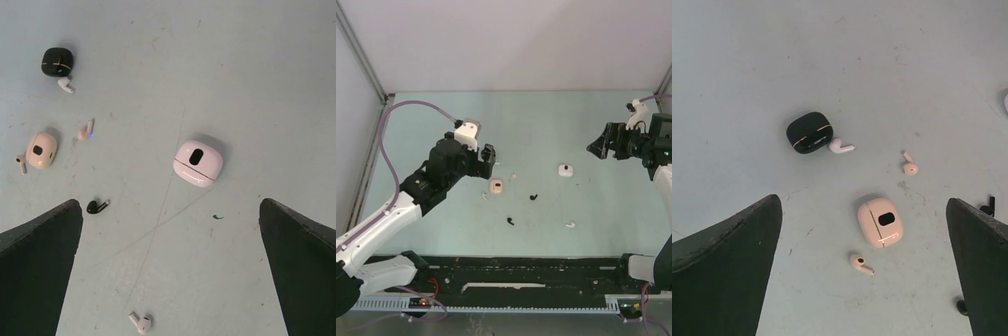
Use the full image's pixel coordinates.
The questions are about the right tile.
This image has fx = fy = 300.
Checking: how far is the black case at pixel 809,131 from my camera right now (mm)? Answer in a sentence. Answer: In camera coordinates, the black case at pixel 809,131 has a depth of 362 millimeters.
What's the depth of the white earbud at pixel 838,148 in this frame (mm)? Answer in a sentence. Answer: The white earbud at pixel 838,148 has a depth from the camera of 374 millimeters.
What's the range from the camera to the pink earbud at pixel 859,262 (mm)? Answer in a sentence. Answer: The pink earbud at pixel 859,262 sits 338 millimeters from the camera.
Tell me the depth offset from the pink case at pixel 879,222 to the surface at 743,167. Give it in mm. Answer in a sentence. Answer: The surface at 743,167 sits deeper in the scene than the pink case at pixel 879,222, by 49 millimeters.
